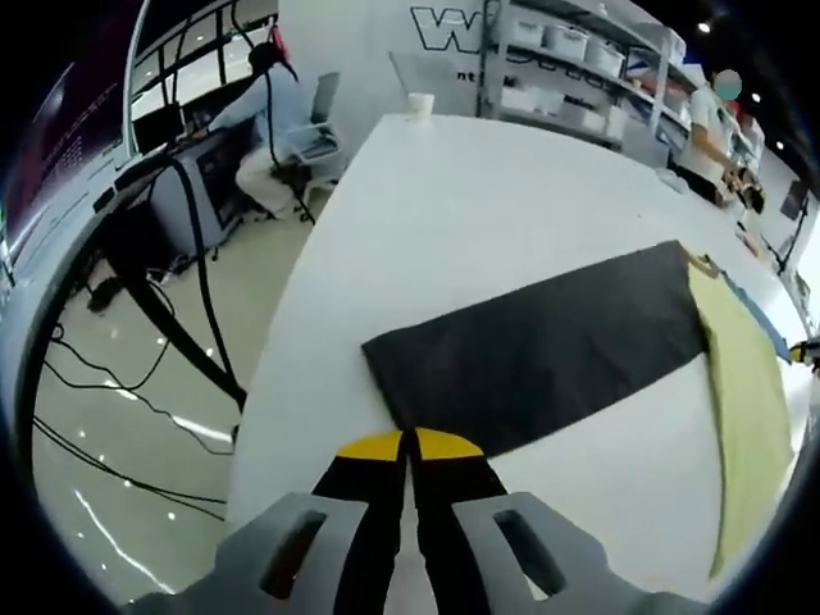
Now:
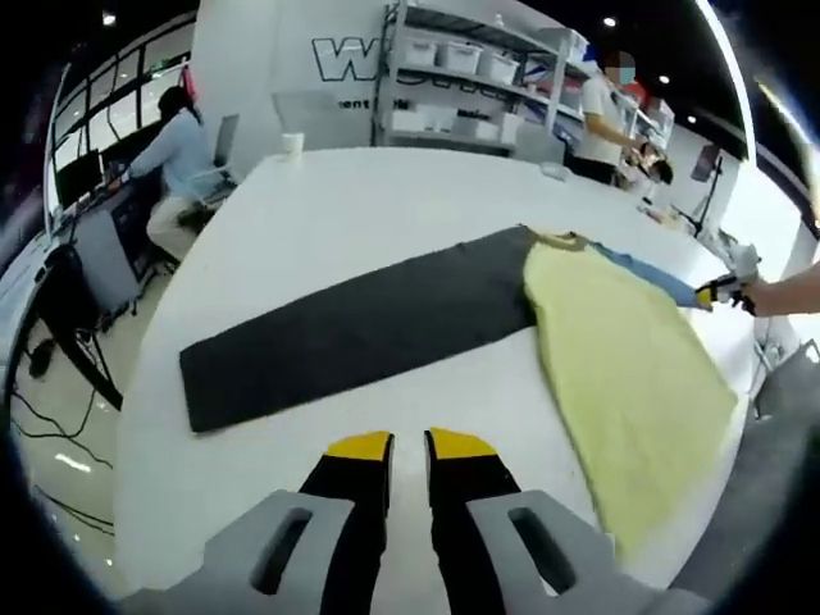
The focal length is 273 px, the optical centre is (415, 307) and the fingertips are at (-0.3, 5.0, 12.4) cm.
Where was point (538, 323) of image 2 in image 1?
[710, 350]
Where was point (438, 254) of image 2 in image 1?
[620, 260]
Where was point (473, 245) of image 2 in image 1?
[647, 255]
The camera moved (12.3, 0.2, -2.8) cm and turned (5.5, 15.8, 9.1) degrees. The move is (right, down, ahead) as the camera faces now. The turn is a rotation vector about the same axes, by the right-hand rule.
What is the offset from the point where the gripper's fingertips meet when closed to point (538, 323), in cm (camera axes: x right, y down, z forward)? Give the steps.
Match in image 1: (710, 350)
Lens distortion: too large to triangulate
Estimated depth ≈ 23.9 cm
Right of the camera ≈ 11.7 cm
Down from the camera ≈ 1.6 cm
Offset = (right, down, depth) - fingertips = (11.7, 1.6, 23.9) - (-0.3, 5.0, 12.4) = (12.0, -3.4, 11.5) cm
Between the fingers? no
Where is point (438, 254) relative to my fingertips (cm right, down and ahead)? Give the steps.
Match in image 1: (620, 260)
Lens distortion: too large to triangulate
Estimated depth ≈ 30.7 cm
Right of the camera = (x - centre x) · depth / focal length = (438 - 415) · 30.7 / 273 = 2.6 cm
Down from the camera = (y - centre y) · depth / focal length = (254 - 307) · 30.7 / 273 = -6.0 cm
Offset = (right, down, depth) - fingertips = (2.6, -6.0, 30.7) - (-0.3, 5.0, 12.4) = (2.9, -11.0, 18.3) cm
Between the fingers? no
